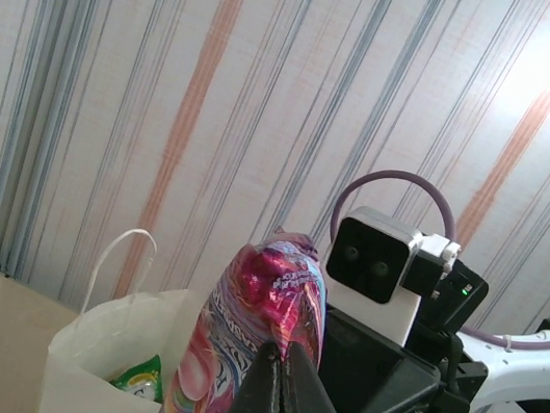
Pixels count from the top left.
From the lens, the point at [456, 388] is about 12 inches away.
The distance separating the point at [456, 388] and the point at [409, 304] is roughly 5 inches.
The depth of the point at [400, 283] is 9 inches.
The distance separating the point at [277, 299] and the point at [62, 408] is roughly 13 inches.
The image puts the point at [15, 155] at a depth of 29 inches.
Relative to the camera, the point at [277, 299] sits at a depth of 4 inches.
Between the point at [15, 155] and the point at [198, 88], the distance is 14 inches.
The camera depth at the point at [198, 88] is 28 inches.
